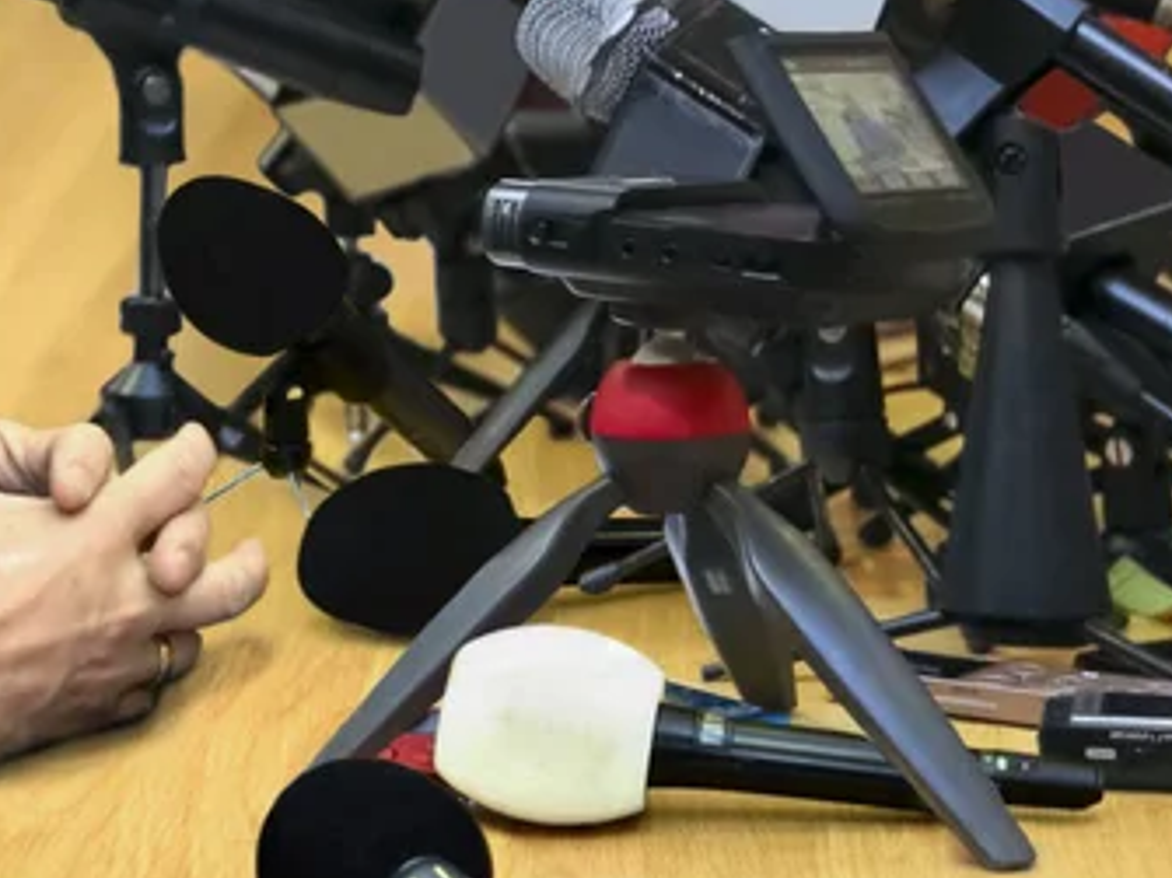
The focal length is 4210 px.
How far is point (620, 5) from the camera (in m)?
1.269
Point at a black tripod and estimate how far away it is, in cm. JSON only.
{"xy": [725, 578], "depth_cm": 122.2}
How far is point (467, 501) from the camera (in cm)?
132.8
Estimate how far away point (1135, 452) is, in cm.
138.2
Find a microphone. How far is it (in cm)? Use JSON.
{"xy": [631, 739], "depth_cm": 121.4}
